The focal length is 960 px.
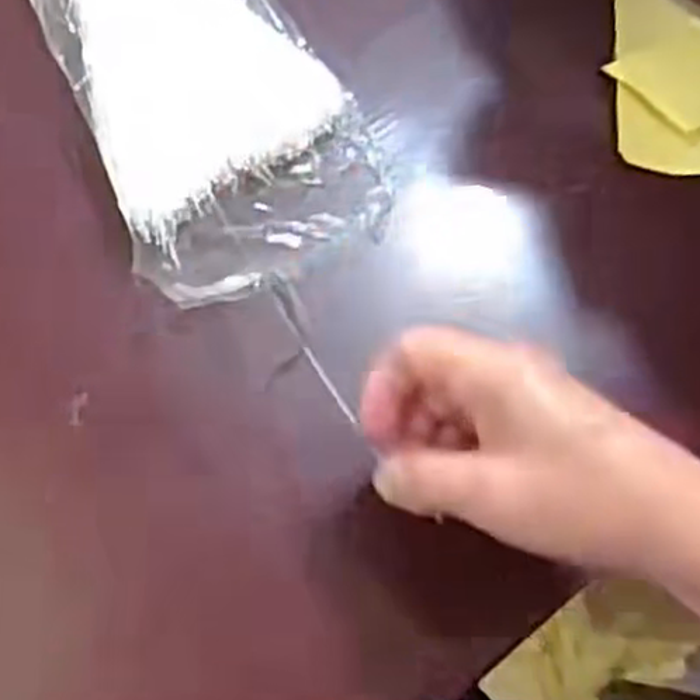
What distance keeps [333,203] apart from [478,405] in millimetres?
176

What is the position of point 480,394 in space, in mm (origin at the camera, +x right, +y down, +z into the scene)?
(43, 14, 346)

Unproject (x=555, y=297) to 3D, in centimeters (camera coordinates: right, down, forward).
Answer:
(9.5, -2.6, 48.2)

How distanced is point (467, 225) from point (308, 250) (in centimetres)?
7.9

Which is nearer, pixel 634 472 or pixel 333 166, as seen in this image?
pixel 634 472

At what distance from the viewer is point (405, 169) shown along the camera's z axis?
497 millimetres

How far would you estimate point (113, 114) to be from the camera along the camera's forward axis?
47.0 cm

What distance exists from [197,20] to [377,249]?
16.2 centimetres

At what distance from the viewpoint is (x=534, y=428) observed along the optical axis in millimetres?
338

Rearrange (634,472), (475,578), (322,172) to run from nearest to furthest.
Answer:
(634,472), (322,172), (475,578)

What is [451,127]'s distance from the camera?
0.509m

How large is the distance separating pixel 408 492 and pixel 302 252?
0.523 ft

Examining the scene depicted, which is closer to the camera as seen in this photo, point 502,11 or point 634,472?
point 634,472

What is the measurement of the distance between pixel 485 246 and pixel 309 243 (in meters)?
0.085

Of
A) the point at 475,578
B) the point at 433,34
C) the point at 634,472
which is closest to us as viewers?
the point at 634,472

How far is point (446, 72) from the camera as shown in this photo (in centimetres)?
52.8

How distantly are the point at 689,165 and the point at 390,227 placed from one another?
0.489 feet

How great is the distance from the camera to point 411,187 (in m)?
0.495

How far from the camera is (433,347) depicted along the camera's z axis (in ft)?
1.154

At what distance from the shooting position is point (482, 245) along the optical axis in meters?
0.488

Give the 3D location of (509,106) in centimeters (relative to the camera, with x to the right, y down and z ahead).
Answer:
(8.1, -12.9, 52.3)

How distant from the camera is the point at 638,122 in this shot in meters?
0.518
